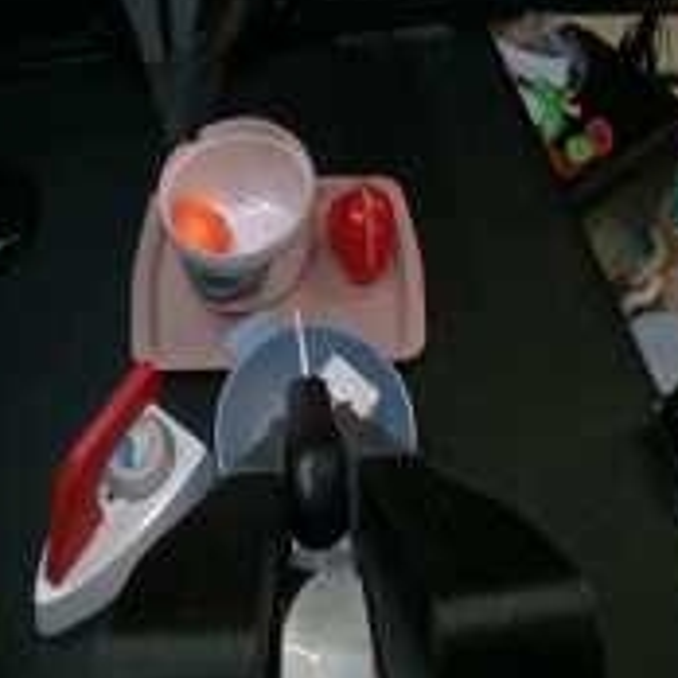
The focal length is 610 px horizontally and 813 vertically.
Q: Is the separation between the spot at (60, 446) and the camera under 20cm? True or false?
A: False
Q: nearer the camera? the spot at (48, 582) or the spot at (395, 317)
A: The spot at (48, 582)
Q: Which of the spot at (5, 496) and the spot at (492, 364) is at the greater distance from the camera?
A: The spot at (492, 364)
Q: camera to the spot at (21, 465) distance pls
In cm, please.
A: Roughly 39.9cm
Q: what depth is the spot at (44, 500) at
In cm, please.
A: Roughly 38.9cm
